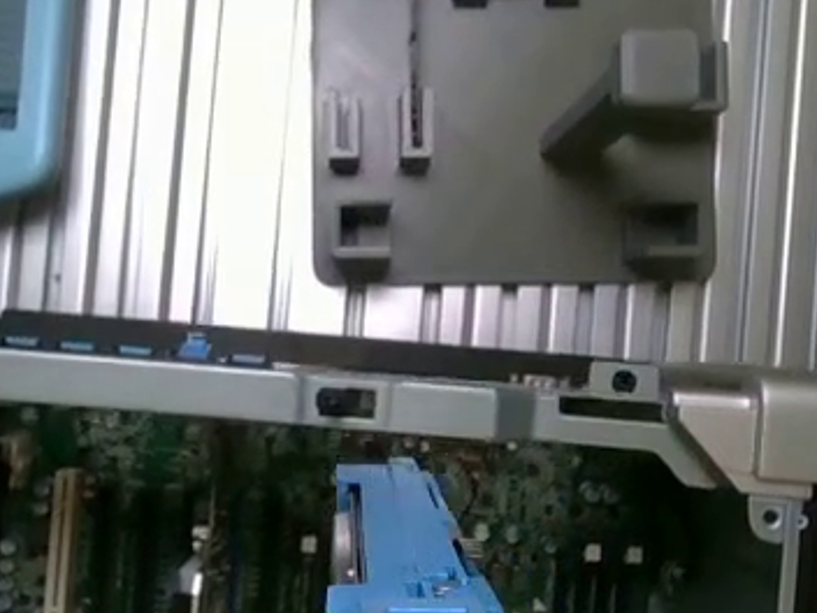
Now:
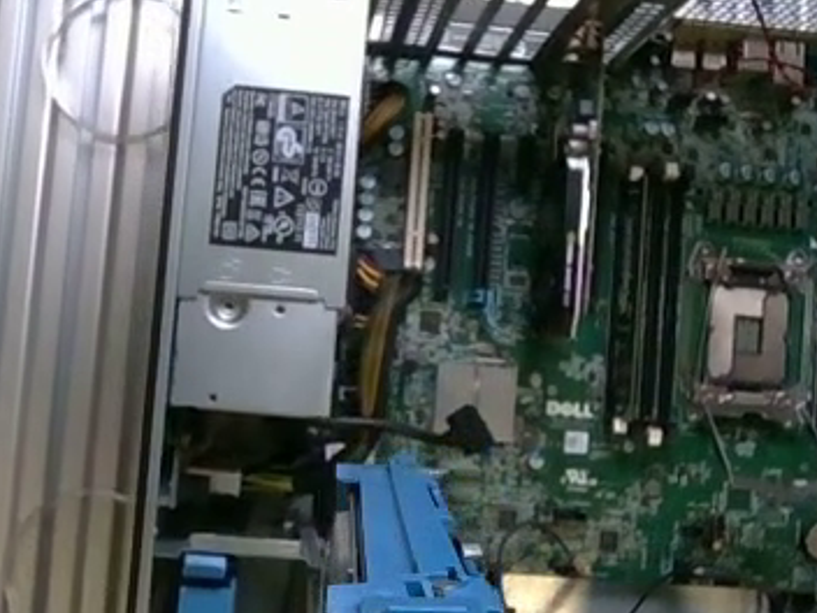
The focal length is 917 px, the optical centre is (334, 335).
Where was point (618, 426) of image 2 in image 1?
out of view
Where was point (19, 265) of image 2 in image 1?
out of view
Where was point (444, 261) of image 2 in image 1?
out of view
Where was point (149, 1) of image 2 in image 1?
out of view
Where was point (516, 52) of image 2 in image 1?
hidden
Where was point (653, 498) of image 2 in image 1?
out of view
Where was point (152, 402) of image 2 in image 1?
out of view
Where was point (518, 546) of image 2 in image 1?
out of view
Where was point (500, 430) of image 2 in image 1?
out of view
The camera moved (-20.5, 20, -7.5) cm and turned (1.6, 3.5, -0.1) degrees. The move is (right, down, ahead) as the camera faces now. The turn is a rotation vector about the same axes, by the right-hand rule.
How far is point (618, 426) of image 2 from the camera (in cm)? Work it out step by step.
Same point in image 1: out of view, so can't triangulate
Estimated depth ≈ 49.7 cm
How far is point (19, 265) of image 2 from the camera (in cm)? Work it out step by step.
Same point in image 1: out of view, so can't triangulate
Estimated depth ≈ 52.6 cm
